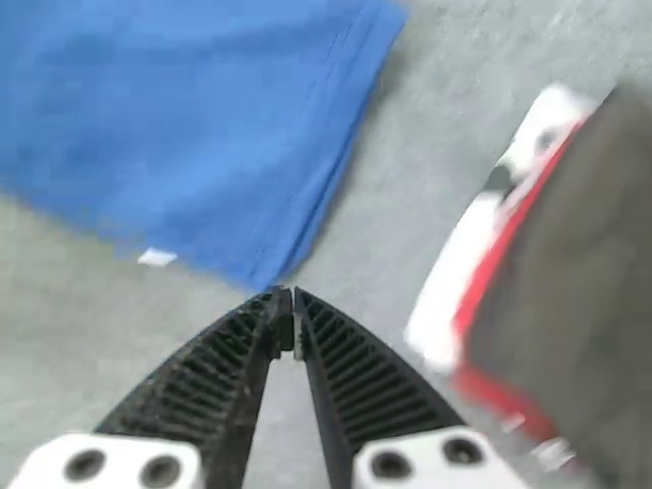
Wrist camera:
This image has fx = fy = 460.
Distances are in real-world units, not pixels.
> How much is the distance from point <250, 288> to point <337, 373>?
152mm
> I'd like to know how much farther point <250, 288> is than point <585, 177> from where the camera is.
50mm
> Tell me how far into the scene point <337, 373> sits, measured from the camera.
100mm
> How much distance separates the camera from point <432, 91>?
224mm
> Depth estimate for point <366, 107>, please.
223mm
